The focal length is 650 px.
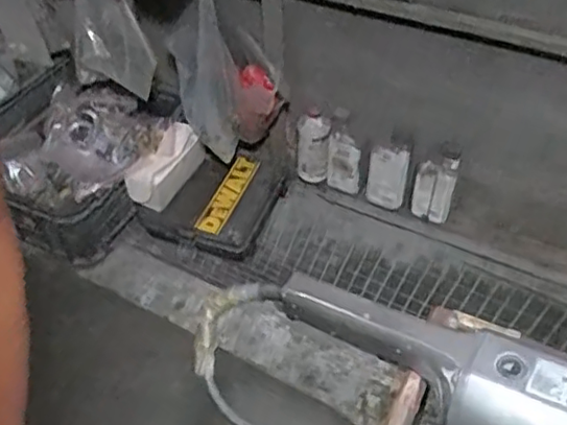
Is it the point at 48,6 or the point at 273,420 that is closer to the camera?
the point at 273,420

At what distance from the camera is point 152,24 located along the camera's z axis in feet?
4.517

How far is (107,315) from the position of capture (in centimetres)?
139.6

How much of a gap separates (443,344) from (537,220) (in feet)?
3.640

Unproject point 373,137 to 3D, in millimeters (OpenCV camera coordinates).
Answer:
(199, -167, 1418)

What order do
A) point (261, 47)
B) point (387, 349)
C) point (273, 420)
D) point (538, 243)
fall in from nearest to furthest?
1. point (387, 349)
2. point (273, 420)
3. point (261, 47)
4. point (538, 243)

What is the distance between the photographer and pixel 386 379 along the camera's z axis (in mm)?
1308

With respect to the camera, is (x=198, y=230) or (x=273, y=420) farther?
(x=198, y=230)

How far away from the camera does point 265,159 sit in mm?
1645

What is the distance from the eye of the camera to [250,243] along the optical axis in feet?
4.847

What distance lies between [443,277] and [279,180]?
18.59 inches

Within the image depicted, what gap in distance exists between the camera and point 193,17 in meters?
1.344

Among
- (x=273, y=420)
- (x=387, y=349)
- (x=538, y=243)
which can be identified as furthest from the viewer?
(x=538, y=243)

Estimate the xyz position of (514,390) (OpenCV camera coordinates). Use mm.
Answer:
(168, 129, 478)

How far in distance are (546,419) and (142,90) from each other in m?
1.166

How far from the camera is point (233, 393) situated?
1.267 m

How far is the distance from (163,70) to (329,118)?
16.61 inches

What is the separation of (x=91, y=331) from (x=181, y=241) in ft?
0.866

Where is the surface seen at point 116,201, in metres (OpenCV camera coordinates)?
(-0.367, -0.026, 1.434)

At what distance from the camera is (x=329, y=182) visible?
153.2cm

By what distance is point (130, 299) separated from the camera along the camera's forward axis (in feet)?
4.655

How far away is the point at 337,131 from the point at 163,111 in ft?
1.443
